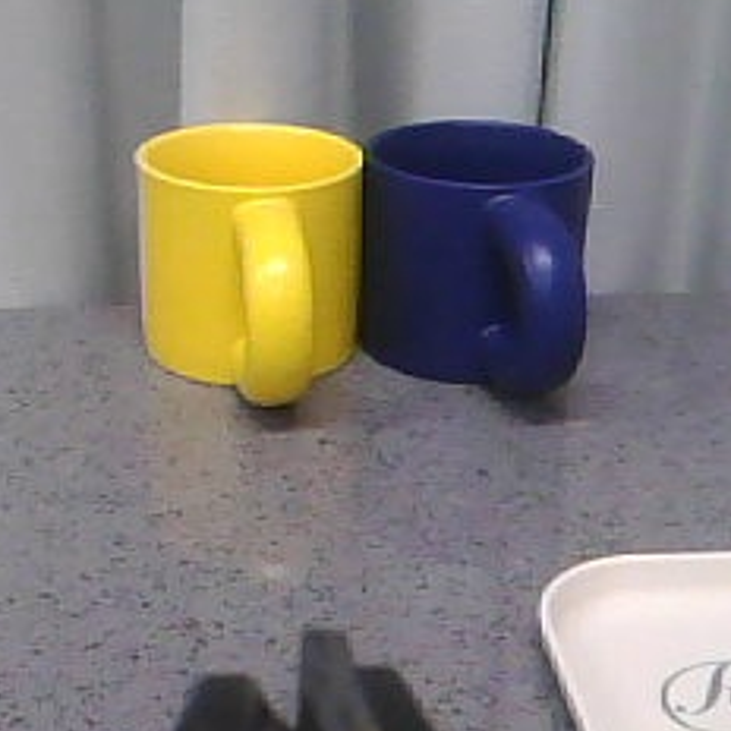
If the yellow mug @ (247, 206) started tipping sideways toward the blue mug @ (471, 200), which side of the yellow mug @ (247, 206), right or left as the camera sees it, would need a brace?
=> right
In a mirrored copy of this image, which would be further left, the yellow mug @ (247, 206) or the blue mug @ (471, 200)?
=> the blue mug
